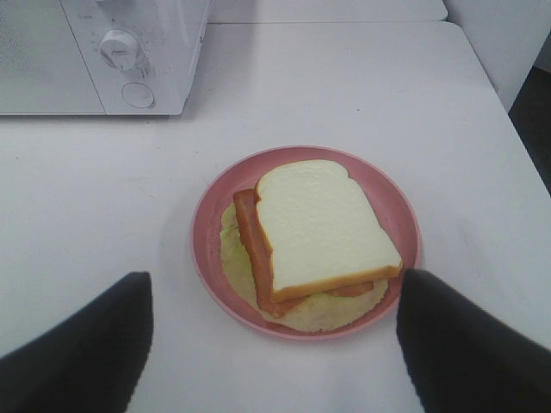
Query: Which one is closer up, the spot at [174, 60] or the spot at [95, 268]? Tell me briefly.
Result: the spot at [95, 268]
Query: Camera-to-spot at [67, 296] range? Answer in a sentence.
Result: The camera is 0.389 meters from the spot at [67, 296].
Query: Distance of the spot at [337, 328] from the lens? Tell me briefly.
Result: Around 0.353 meters.
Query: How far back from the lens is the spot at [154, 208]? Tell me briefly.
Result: Roughly 0.452 meters.
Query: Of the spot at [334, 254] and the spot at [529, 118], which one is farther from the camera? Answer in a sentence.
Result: The spot at [529, 118] is the farther one.
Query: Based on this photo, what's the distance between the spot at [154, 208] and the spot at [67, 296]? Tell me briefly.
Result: Approximately 0.115 meters.
